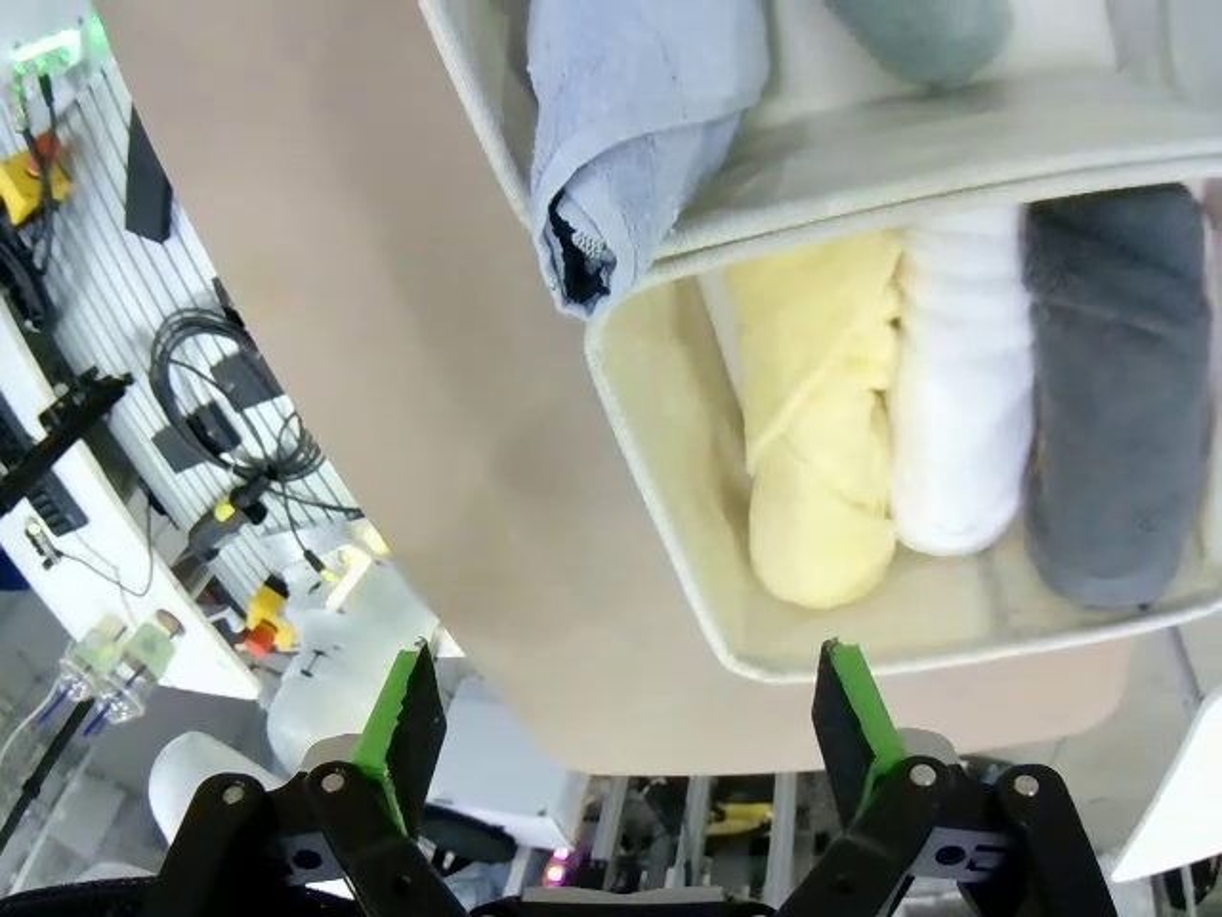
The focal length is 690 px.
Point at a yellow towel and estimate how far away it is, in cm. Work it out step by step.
Location: (820, 430)
Endpoints: (742, 430), (887, 416)
Size in the image = √((887 - 742)² + (430 - 416)²) = 146 px
Actual size ≈ 7.1 cm
Distance from the camera = focal length × actual size / size in the image = 690 × 7.1 / 146 = 33.6 cm
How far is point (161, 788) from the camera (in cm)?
49.4
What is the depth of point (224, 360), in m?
0.648
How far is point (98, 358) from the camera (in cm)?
70.8
